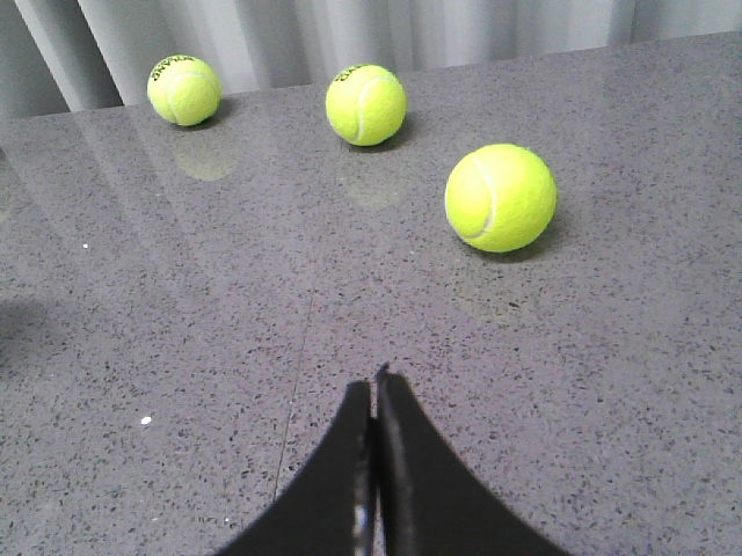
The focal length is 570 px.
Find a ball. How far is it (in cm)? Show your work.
Pixel: (501, 188)
Endpoints: (445, 198), (557, 198)
Size in the image = 557 − 445 = 112 px
Physical size ≈ 6.6 cm
Depth = focal length × physical size ÷ size in the image = 570 × 6.6 ÷ 112 = 33.6 cm
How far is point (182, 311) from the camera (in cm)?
37.0
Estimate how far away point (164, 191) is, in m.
0.490
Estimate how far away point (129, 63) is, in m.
0.623
